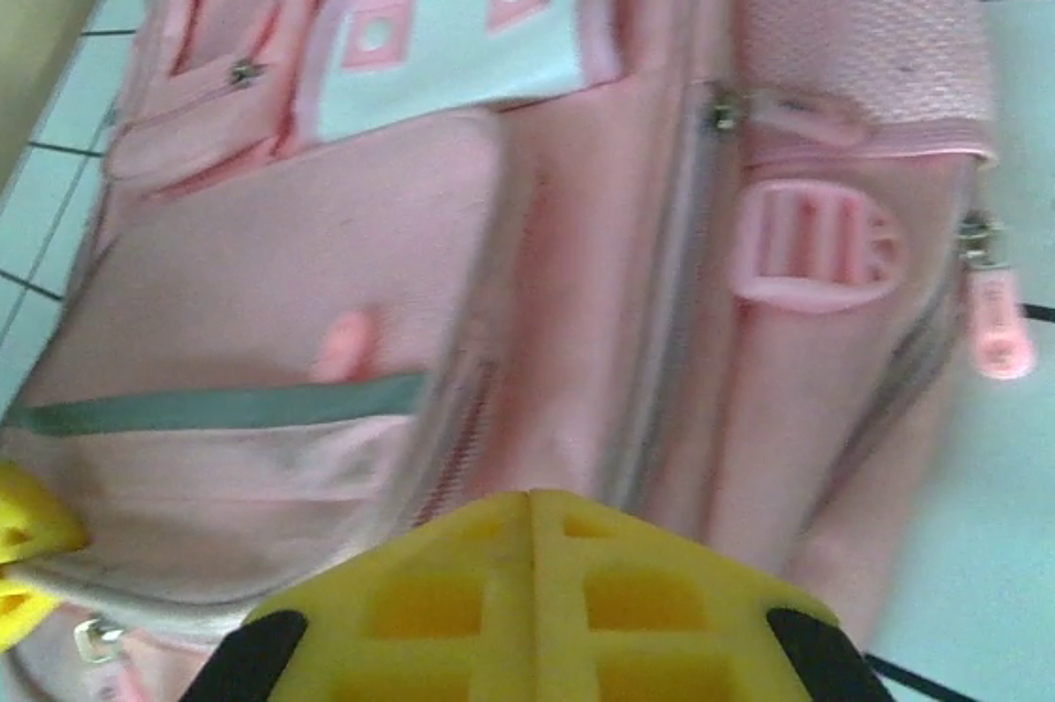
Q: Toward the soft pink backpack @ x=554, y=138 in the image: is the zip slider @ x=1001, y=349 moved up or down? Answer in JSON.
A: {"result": "up"}
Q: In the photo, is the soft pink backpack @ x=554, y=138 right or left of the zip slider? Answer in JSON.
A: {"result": "left"}
